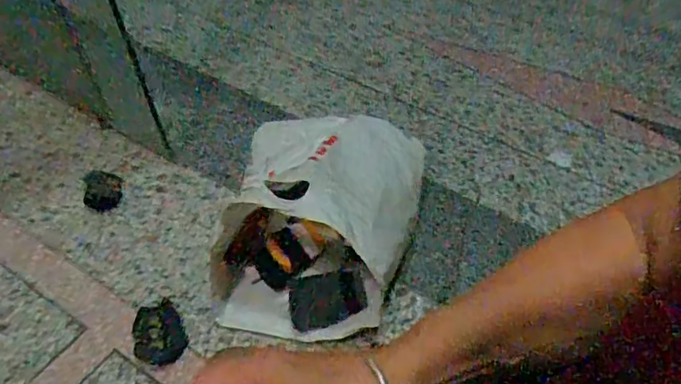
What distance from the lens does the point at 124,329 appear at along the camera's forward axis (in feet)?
3.026

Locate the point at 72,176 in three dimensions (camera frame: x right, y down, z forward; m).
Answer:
(-0.571, -0.035, 1.156)

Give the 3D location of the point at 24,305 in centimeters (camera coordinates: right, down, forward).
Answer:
(-54.7, 19.6, 96.0)

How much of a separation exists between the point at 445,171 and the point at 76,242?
2.471 ft

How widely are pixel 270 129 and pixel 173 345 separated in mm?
430

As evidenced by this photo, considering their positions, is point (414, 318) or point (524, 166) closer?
point (414, 318)

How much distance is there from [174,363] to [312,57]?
791 millimetres

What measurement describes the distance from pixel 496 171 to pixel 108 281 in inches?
31.87

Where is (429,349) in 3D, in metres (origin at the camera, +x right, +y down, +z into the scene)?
(0.057, 0.100, 0.326)

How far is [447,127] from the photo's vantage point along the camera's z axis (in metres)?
1.213

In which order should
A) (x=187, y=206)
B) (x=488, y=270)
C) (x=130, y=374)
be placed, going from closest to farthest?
(x=130, y=374) → (x=488, y=270) → (x=187, y=206)

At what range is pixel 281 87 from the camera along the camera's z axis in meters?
1.288

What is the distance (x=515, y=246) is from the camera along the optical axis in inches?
39.36

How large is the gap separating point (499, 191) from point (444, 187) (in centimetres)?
12.2

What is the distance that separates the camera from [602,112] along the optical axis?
1194 mm

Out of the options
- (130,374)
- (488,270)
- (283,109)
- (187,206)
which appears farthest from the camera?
(283,109)

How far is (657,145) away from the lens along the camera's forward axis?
44.72 inches

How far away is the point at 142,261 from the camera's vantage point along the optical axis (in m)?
1.014

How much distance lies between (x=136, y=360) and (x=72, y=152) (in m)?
0.539

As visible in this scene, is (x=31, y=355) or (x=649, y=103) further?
(x=649, y=103)

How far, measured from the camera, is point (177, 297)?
3.136 ft

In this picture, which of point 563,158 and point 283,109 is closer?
point 563,158

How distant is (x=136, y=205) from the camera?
1.100 meters
